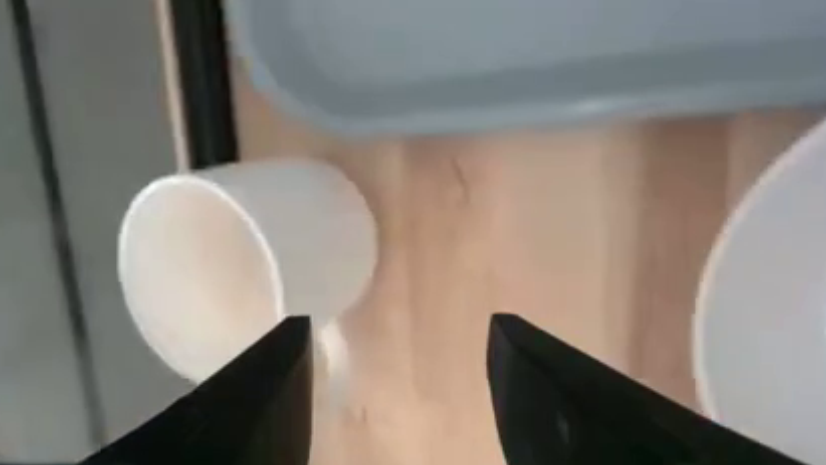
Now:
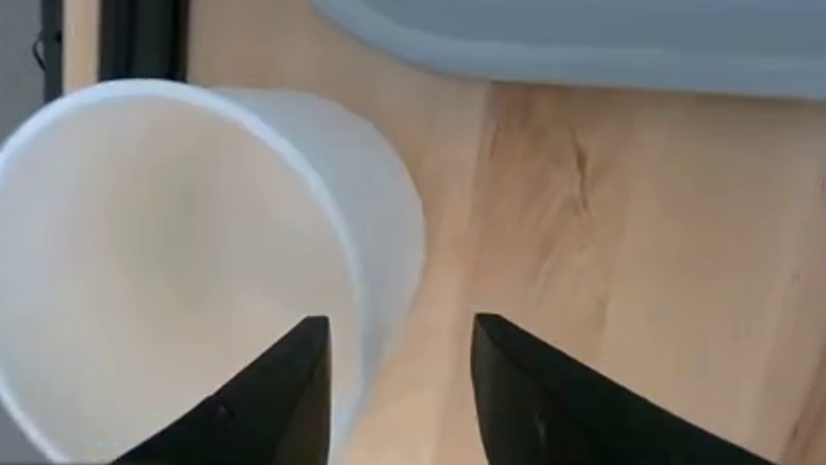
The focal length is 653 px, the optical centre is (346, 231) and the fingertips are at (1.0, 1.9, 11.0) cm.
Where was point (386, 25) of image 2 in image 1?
[323, 119]
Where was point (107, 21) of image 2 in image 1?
[188, 132]
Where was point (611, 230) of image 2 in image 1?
[487, 219]
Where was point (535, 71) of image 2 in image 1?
[420, 129]
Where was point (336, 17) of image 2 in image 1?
[299, 118]
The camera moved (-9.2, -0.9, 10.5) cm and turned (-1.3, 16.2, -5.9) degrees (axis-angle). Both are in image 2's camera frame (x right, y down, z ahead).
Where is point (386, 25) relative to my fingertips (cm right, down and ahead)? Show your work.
Same point in image 1: (323, 119)
Lens distortion: small
Corrected for the turn = (323, 119) rotated by (1.3, -16.2, 5.9) degrees = (144, 86)
Disparity in x = 144 - 386 = -242 px
Pixels from centre = 144 - 346 = -202 px
Depth = (focal length * move right - pixels from centre * move ahead) / disparity = (653 * (-9.2) - (-202) * 10.5) / (-242) = (-6007.6 - (-2121)) / (-242) = -3886.6 / (-242) = 16.1 cm
Right of the camera = (x - centre x) * depth / focal length = (386 - 346) * 16.1 / 653 = 1.0 cm
Down from the camera = (y - centre y) * depth / focal length = (25 - 231) * 16.1 / 653 = -5.1 cm
From the fingertips = (right, down, depth) - fingertips = (1.0, -5.1, 16.1) - (1.0, 1.9, 11.0) = (0.0, -7.0, 5.1) cm
Between the fingers? no
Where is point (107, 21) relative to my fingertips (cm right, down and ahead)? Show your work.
Same point in image 1: (188, 132)
Lens distortion: small
Corrected for the turn = (188, 132) rotated by (1.3, -16.2, 5.9) degrees = (-15, 76)
Disparity in x = -15 - 107 = -122 px
Pixels from centre = -15 - 346 = -361 px
Depth = (focal length * move right - pixels from centre * move ahead) / disparity = (653 * (-9.2) - (-361) * 10.5) / (-122) = (-6007.6 - (-3790.5)) / (-122) = -2217.1 / (-122) = 18.2 cm
Right of the camera = (x - centre x) * depth / focal length = (107 - 346) * 18.2 / 653 = -6.7 cm
Down from the camera = (y - centre y) * depth / focal length = (21 - 231) * 18.2 / 653 = -5.9 cm
From the fingertips = (right, down, depth) - fingertips = (-6.7, -5.9, 18.2) - (1.0, 1.9, 11.0) = (-7.7, -7.8, 7.2) cm
Between the fingers? no
